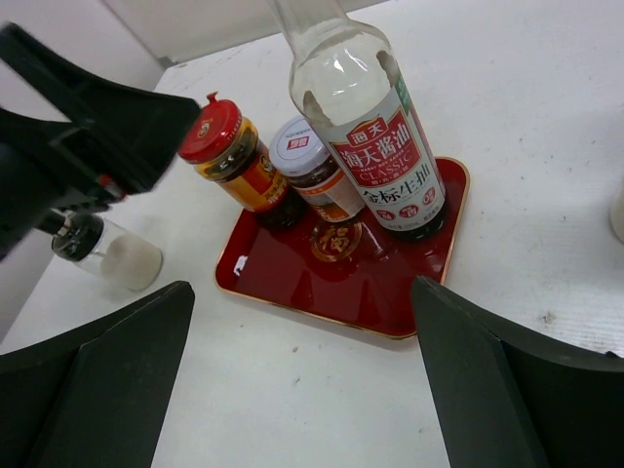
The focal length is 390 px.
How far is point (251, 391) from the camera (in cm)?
34.4
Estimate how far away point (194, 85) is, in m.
0.70
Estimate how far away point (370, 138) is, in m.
0.23
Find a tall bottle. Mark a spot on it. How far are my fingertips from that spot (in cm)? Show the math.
Where the fingertips would meet: at (300, 287), depth ≈ 14.9 cm
Tall bottle: at (349, 92), depth ≈ 20.8 cm
Forward = object depth - fingertip depth = 20.8 - 14.9 = 5.9 cm
Right of the fingertips ≈ 2.4 cm
Down from the fingertips ≈ -9.8 cm
Total distance = √(forward² + right² + down²) = √(5.9² + 2.4² + (-9.8)²) = 11.7 cm
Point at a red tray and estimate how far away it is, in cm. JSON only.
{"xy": [361, 292], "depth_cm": 33.6}
